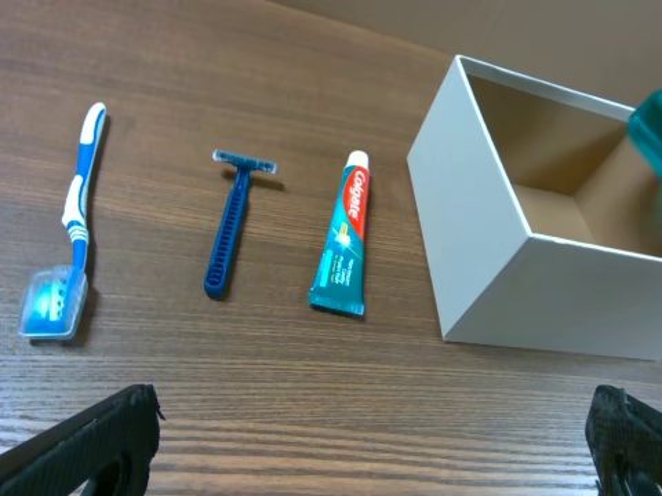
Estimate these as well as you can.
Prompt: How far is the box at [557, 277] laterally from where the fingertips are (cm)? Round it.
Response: 10 centimeters right

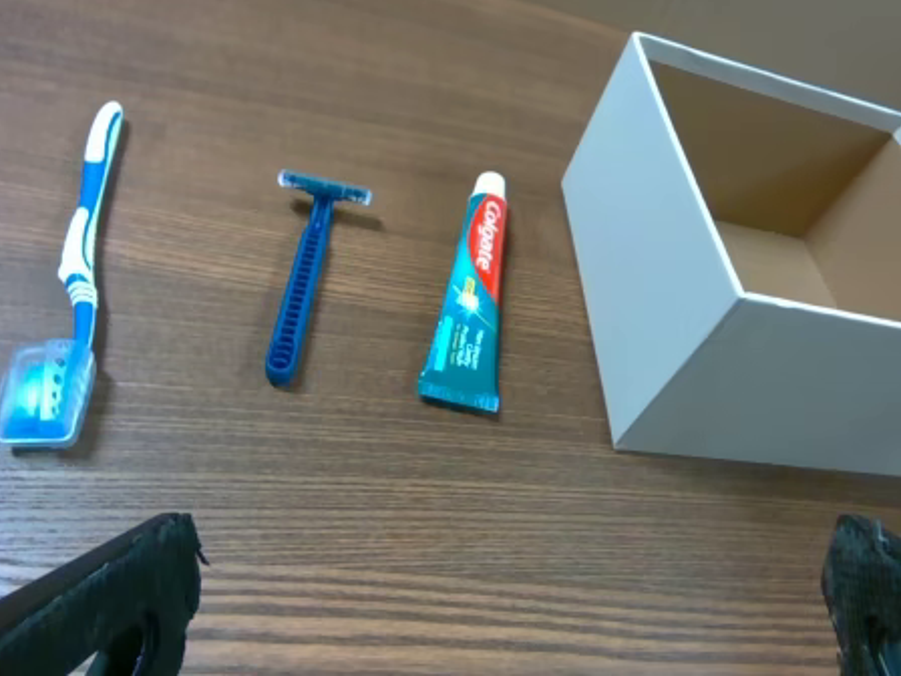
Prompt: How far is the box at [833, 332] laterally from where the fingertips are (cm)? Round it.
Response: 11 centimeters right

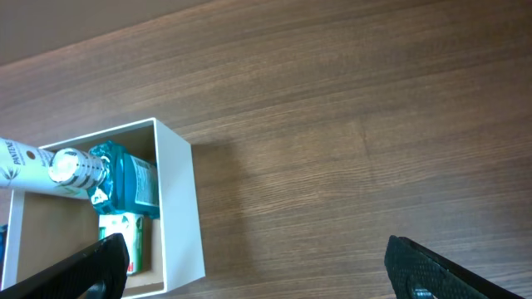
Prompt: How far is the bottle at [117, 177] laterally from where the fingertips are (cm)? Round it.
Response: 15 centimeters left

